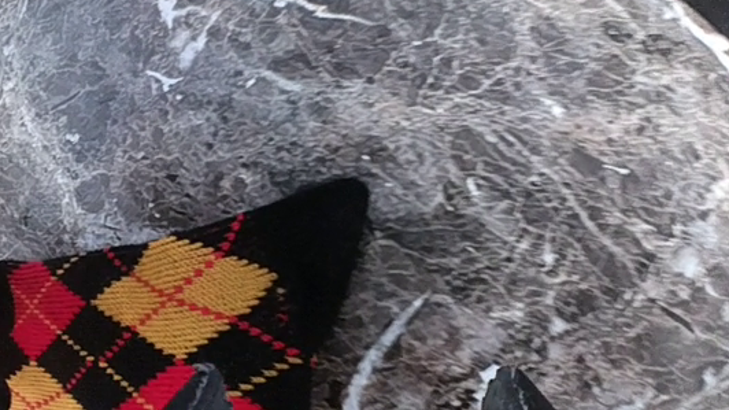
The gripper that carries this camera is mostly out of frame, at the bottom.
Tell me the sideways distance I'd have to cover to line up with the argyle sock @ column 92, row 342.
Options: right 3 inches | left 3 inches
left 3 inches
At what distance from the camera does the argyle sock appear?
Options: 11 inches | 24 inches | 5 inches
5 inches
